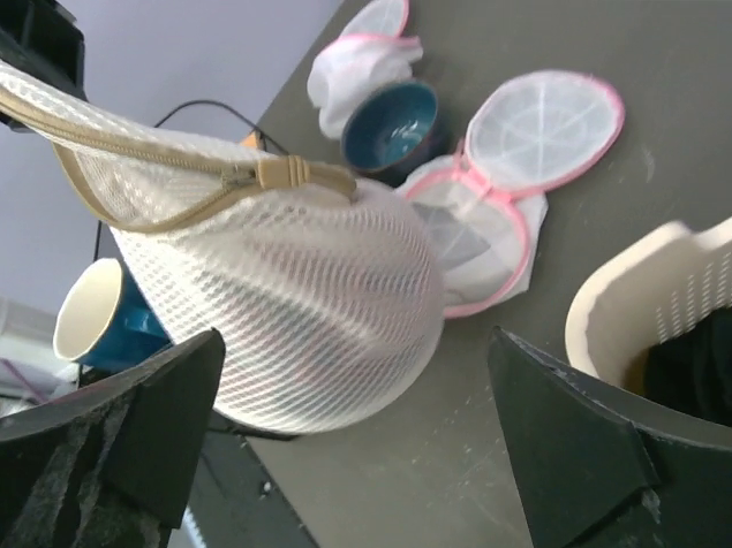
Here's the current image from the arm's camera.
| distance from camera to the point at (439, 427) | 0.44 meters |
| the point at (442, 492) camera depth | 0.42 meters |
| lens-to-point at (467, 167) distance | 0.51 meters |
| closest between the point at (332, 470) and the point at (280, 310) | the point at (280, 310) |
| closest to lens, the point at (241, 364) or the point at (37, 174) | the point at (241, 364) |
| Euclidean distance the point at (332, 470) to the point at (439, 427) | 0.13 meters |
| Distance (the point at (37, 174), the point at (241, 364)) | 0.73 meters |
